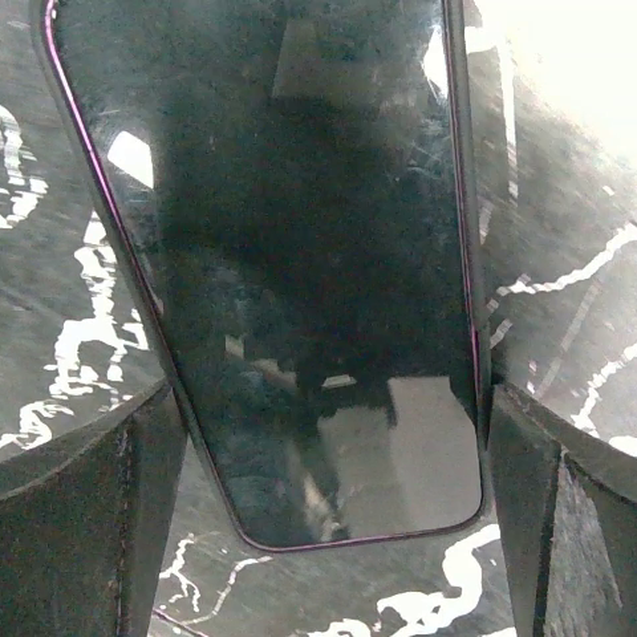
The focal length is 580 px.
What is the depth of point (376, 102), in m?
0.112
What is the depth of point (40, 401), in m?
0.173
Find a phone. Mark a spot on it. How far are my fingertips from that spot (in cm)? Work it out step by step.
Where the fingertips would meet: pixel (339, 392), depth ≈ 14.9 cm
Phone: pixel (264, 116), depth ≈ 11.5 cm
Forward = object depth - fingertip depth = 11.5 - 14.9 = -3.4 cm
Right of the fingertips ≈ -1.3 cm
Down from the fingertips ≈ -5.9 cm
Total distance = √(forward² + right² + down²) = √((-3.4)² + (-1.3)² + (-5.9)²) = 6.9 cm
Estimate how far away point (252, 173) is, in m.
0.121
